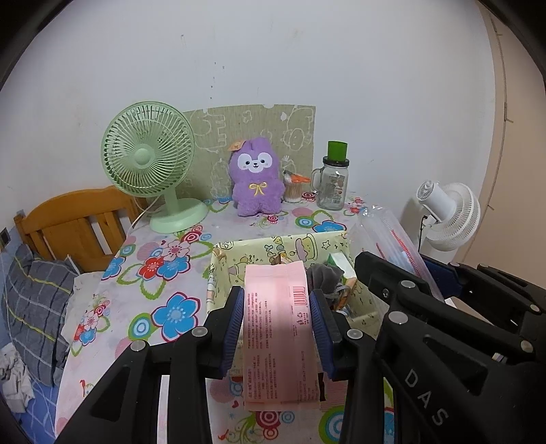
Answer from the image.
In the camera's view, should the gripper head right or left to get from the purple plush toy to the green fan?
A. left
B. right
A
If the pink packet seen at (279, 363) were moved halfway toward the green fan, would it then be right of the green fan in the camera's view?
A. no
B. yes
B
For an observer way out past the green fan and the pink packet seen at (279, 363), facing the camera, which would be the background object, the green fan or the pink packet seen at (279, 363)?
A. the pink packet
B. the green fan
A
Suppose a laser rangefinder on the camera measures both. Which reflection returns sooner, the purple plush toy or the green fan?
A. the green fan
B. the purple plush toy
A
If the camera focused exactly on the pink packet seen at (279, 363), would the purple plush toy be blurred because it lies behind the focus or in front of the focus?
A. in front of the focus
B. behind the focus
B
